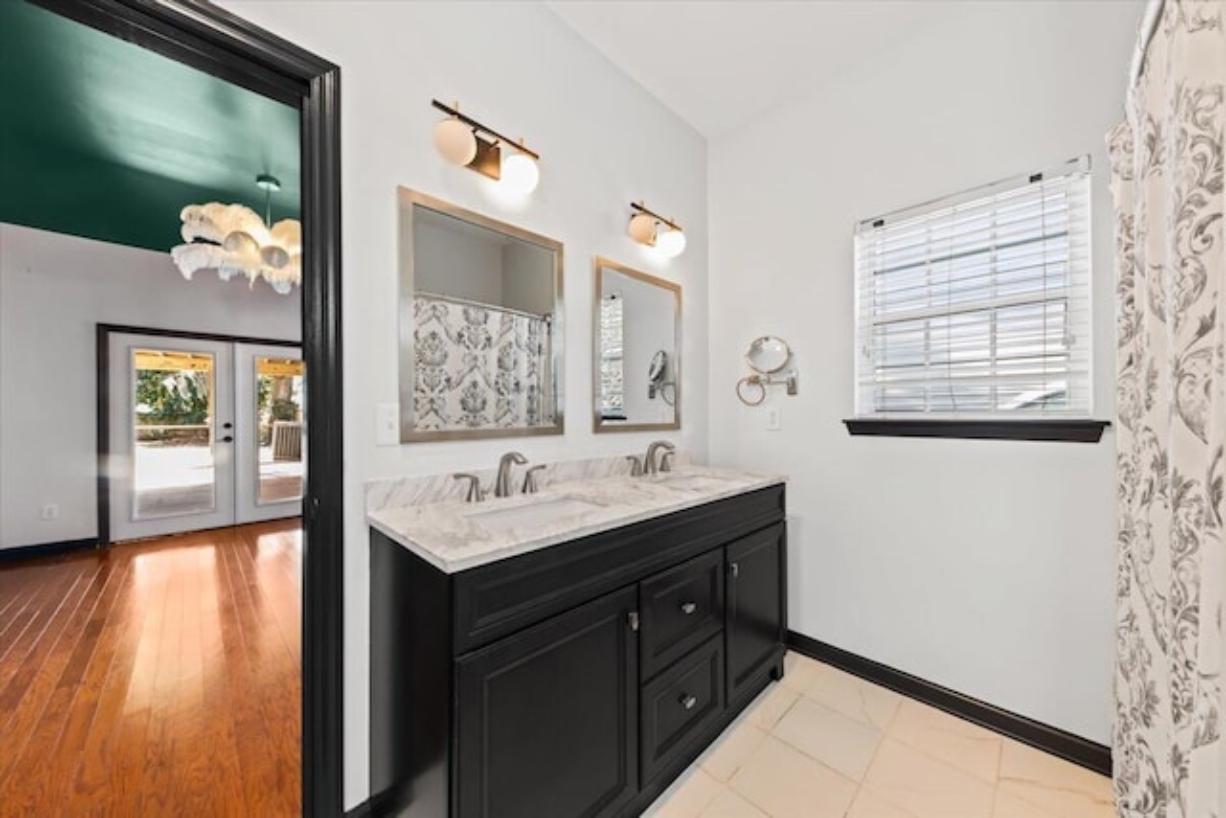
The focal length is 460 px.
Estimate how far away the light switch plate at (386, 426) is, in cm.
141.2
